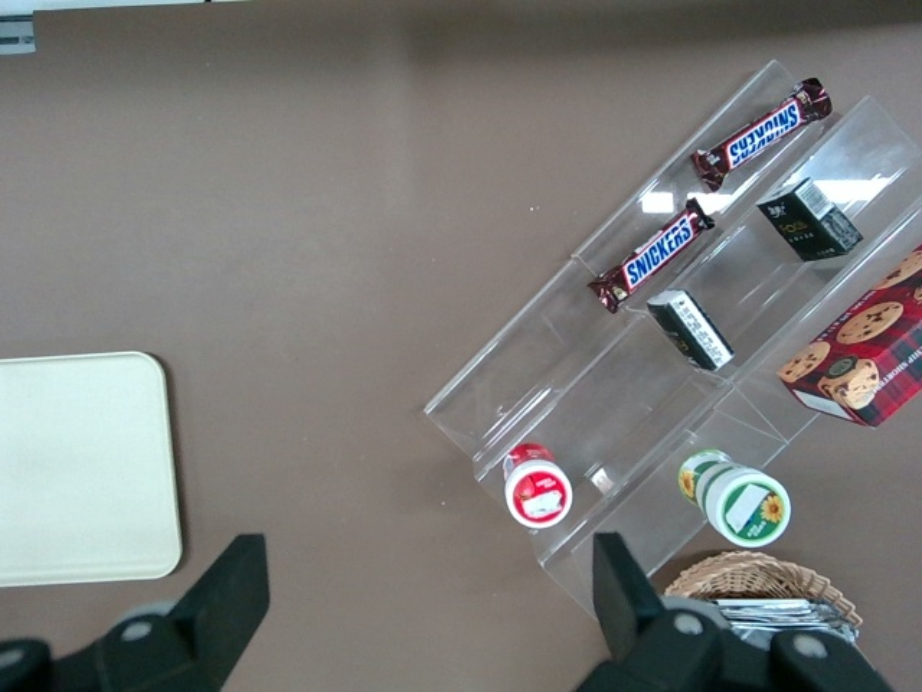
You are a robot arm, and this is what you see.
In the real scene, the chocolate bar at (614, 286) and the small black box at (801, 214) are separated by 0.161 m, point to point.
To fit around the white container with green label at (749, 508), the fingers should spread 0.046 m.
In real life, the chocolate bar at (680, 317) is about 0.076 m long.
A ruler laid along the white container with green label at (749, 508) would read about 0.087 m.
